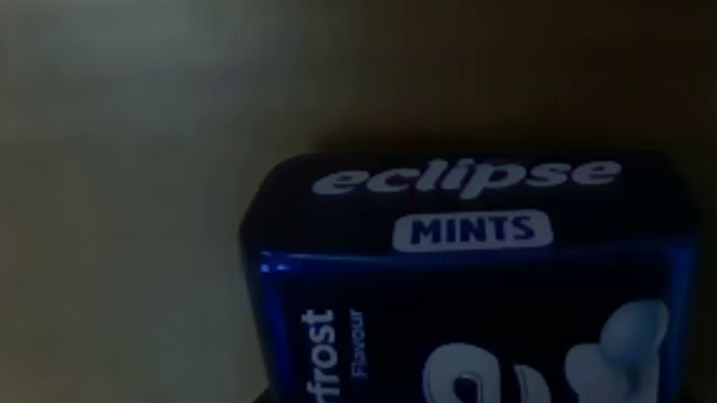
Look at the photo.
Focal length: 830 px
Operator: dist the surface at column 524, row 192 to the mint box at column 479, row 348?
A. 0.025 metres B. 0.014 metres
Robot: B. 0.014 metres
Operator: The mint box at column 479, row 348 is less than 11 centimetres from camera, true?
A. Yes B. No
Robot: A. Yes
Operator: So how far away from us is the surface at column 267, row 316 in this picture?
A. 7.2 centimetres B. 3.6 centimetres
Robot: A. 7.2 centimetres
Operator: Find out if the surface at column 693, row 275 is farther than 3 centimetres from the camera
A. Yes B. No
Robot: A. Yes
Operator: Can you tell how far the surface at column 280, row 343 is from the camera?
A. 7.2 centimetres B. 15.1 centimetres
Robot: A. 7.2 centimetres
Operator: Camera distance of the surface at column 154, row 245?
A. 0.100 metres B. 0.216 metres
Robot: A. 0.100 metres
